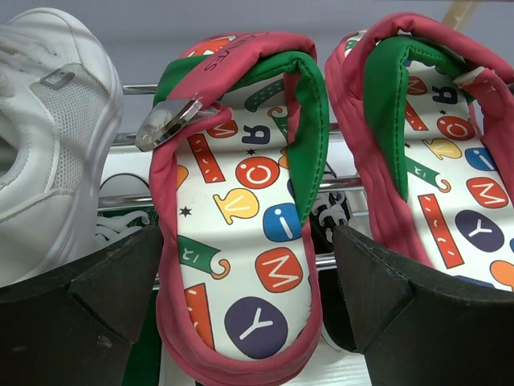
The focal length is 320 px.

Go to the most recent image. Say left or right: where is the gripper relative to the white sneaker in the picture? right
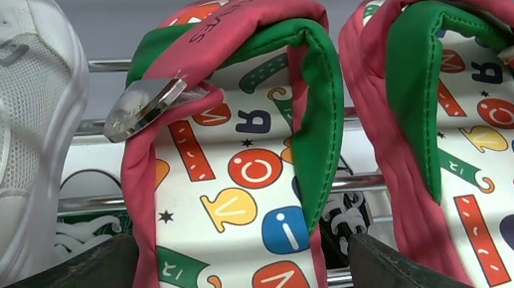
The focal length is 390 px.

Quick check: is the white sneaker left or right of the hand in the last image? left
